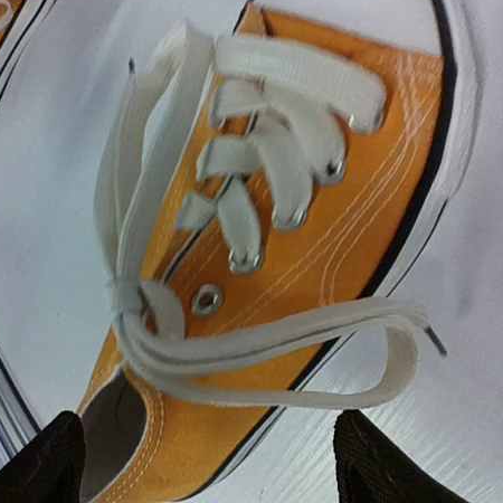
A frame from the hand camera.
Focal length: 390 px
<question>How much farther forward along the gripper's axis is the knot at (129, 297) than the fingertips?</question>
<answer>0.6 inches</answer>
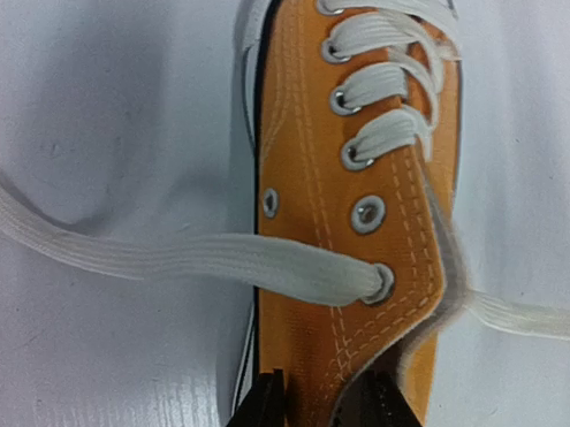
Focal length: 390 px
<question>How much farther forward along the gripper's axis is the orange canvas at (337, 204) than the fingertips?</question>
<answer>0.8 inches</answer>
